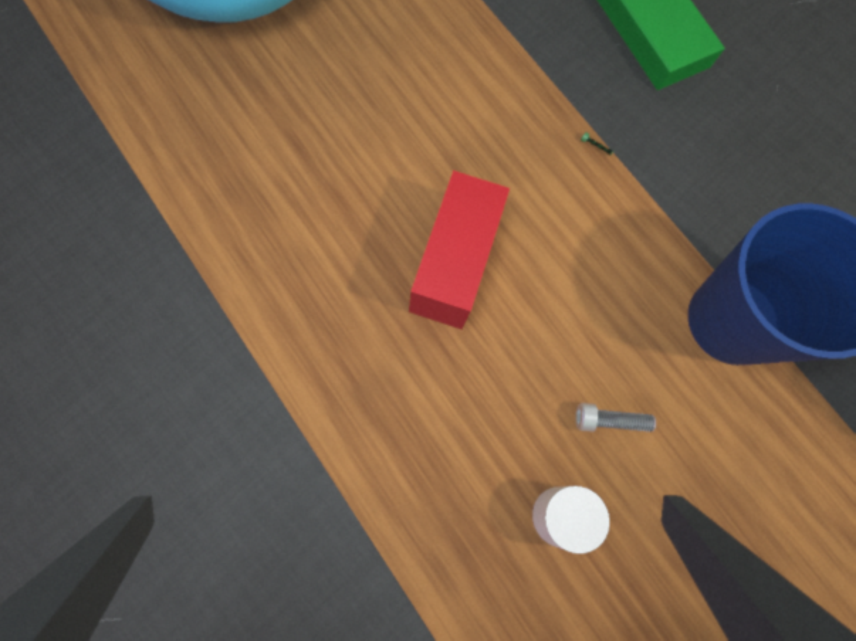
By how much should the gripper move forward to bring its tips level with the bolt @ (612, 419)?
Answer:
For the fingertips to be even with the bolt @ (612, 419), the arm must advance 210 millimeters.
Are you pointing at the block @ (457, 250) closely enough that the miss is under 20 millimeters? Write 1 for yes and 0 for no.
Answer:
0
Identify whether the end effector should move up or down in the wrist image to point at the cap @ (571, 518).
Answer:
In image space, the end effector points at the cap @ (571, 518) after moving down.
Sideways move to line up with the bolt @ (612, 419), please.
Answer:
I need to move sideways to line up with the bolt @ (612, 419), and the move is 114 millimeters right.
